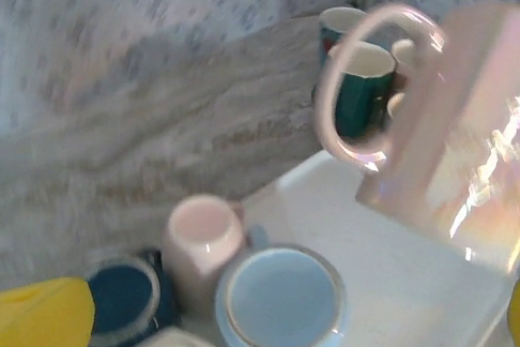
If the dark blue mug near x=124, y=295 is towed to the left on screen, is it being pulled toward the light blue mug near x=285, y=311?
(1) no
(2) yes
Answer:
1
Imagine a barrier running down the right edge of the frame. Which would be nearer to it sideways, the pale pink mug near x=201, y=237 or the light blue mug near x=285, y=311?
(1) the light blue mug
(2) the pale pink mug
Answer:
1
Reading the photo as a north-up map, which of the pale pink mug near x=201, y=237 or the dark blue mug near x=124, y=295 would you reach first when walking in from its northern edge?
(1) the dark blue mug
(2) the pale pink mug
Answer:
2
